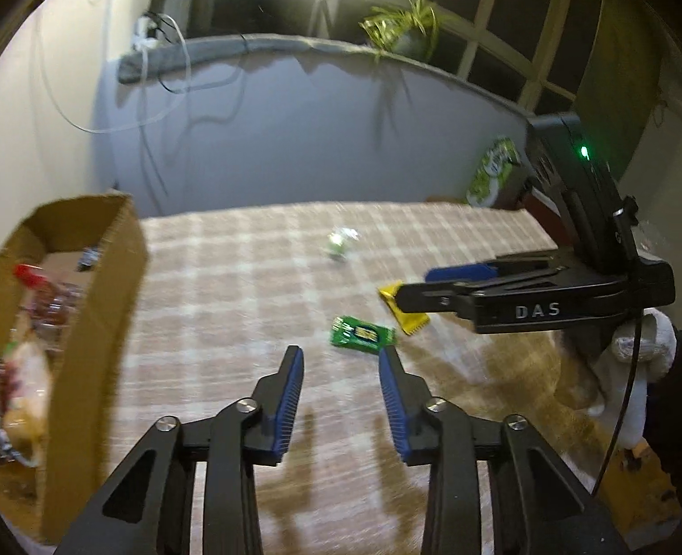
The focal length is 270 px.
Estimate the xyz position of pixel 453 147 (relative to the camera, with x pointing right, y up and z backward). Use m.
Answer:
(0.367, 0.426, -0.769)

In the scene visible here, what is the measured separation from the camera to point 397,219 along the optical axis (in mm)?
315

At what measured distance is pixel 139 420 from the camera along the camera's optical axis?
12.0 cm

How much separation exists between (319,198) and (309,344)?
651mm

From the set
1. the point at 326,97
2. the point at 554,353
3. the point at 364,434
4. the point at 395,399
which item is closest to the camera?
the point at 395,399

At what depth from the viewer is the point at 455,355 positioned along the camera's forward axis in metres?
0.204

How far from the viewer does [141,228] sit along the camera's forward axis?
0.186 m

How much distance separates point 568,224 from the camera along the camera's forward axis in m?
0.116

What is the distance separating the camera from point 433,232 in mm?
314

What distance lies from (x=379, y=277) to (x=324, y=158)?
548 millimetres

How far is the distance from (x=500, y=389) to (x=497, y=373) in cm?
1.5

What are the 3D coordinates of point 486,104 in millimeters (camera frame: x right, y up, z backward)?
(468, 561, -660)

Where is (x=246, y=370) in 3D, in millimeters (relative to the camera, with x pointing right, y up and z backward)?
(-62, -60, -164)

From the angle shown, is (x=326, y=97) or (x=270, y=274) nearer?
(x=270, y=274)

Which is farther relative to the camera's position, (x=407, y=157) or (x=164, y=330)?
(x=407, y=157)

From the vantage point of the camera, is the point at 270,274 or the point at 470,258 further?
the point at 470,258

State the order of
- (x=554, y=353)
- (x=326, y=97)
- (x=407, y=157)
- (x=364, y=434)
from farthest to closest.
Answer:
1. (x=407, y=157)
2. (x=326, y=97)
3. (x=554, y=353)
4. (x=364, y=434)

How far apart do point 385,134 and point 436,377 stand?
683mm

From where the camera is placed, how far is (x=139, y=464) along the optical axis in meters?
0.042

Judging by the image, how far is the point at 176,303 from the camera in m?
0.184

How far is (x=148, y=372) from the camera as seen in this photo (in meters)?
0.143

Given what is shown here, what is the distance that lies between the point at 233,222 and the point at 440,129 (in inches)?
28.49

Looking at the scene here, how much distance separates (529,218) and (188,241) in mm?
539
